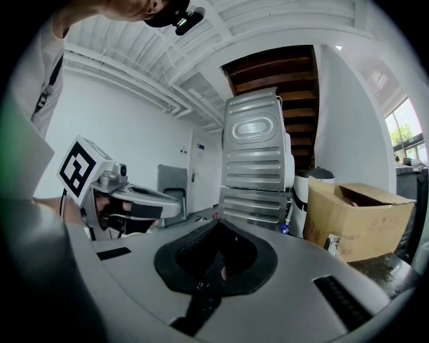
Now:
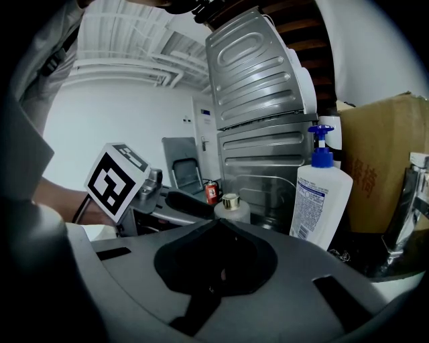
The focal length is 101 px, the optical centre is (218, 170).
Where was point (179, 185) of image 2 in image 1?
hidden
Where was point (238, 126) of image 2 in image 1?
[238, 189]
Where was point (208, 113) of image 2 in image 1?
[203, 148]
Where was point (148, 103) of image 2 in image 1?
[153, 126]
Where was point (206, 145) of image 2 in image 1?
[195, 177]
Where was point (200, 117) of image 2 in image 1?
[195, 150]
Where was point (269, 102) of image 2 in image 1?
[263, 179]
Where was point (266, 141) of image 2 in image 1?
[255, 204]
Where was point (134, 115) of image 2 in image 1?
[137, 134]
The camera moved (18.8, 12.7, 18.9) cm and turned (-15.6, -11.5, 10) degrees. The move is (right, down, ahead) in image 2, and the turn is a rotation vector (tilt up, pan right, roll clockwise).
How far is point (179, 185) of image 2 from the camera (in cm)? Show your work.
Match in image 1: hidden, so can't triangulate
Estimated depth ~ 165.8 cm
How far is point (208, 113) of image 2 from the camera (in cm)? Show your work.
Match in image 1: (203, 148)
Lens distortion: too large to triangulate
Estimated depth ~ 233.2 cm
